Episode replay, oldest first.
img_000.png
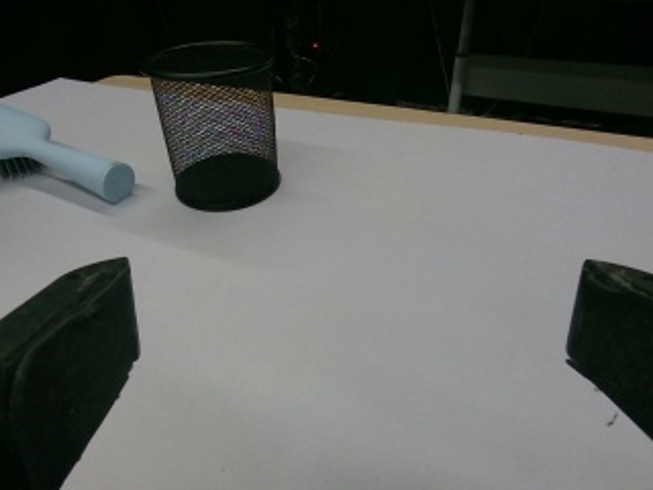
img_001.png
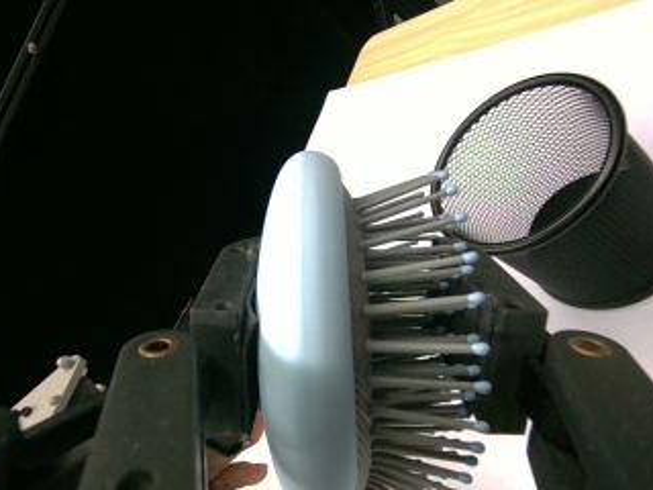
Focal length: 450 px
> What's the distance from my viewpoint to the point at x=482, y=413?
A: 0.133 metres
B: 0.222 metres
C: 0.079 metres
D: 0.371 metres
C
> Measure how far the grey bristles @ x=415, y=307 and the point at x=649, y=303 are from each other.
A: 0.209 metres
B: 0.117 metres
A
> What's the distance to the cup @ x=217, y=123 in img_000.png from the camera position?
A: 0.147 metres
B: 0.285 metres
B
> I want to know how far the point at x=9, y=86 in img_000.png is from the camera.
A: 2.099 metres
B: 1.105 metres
B
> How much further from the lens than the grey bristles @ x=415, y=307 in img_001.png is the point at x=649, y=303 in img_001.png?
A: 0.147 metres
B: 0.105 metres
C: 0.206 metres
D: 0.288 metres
A
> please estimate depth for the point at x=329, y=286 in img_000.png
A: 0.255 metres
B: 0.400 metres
A
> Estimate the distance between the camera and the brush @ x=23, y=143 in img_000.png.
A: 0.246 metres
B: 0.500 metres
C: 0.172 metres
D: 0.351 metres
D
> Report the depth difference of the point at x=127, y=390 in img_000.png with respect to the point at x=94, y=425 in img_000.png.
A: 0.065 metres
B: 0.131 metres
B
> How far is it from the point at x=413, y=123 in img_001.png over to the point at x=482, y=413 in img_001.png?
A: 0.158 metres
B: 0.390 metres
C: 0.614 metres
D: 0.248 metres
B
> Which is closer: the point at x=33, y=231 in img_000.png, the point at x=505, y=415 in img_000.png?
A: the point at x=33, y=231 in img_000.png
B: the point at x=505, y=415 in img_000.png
B
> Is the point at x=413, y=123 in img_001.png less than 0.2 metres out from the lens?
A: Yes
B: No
B
